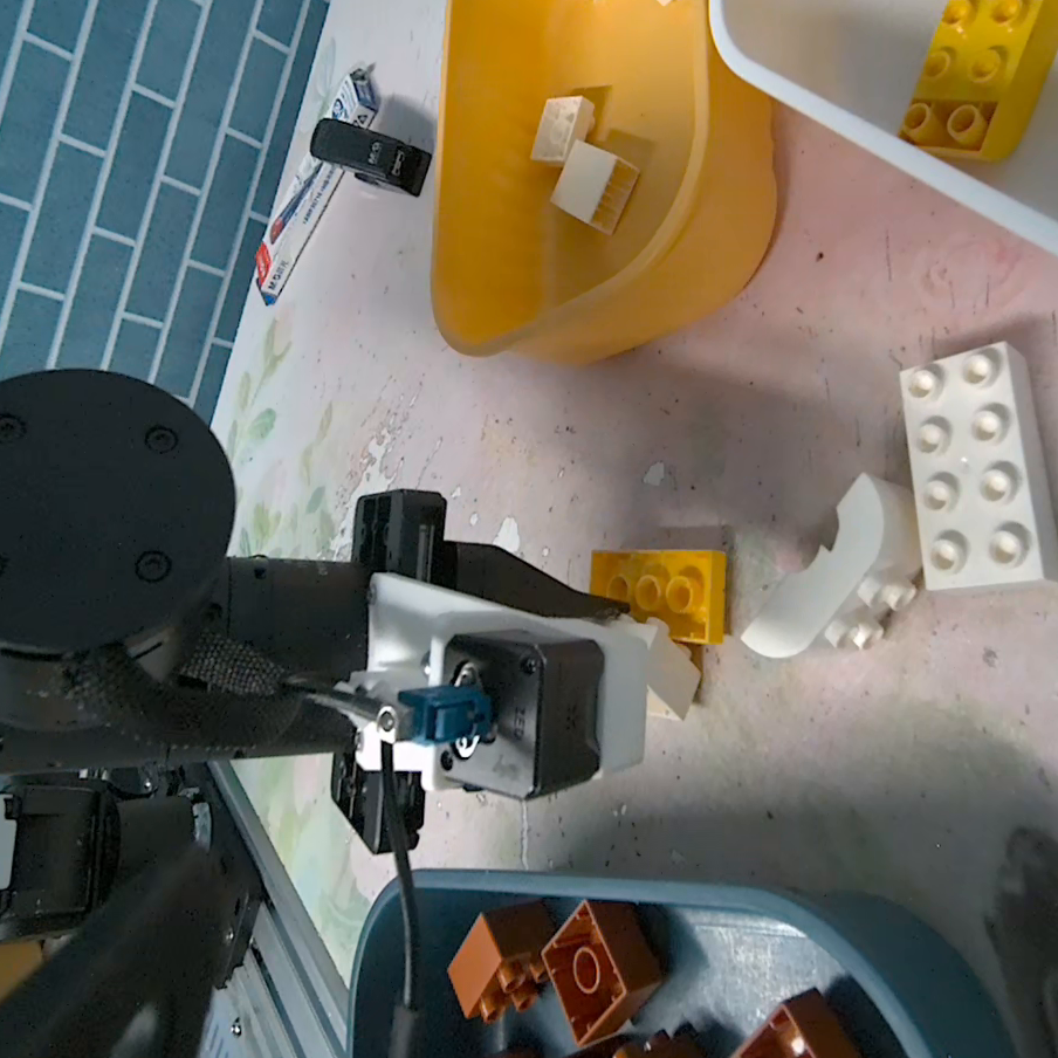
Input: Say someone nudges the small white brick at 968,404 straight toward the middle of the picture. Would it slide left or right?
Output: left
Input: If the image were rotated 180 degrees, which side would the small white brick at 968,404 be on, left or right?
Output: left
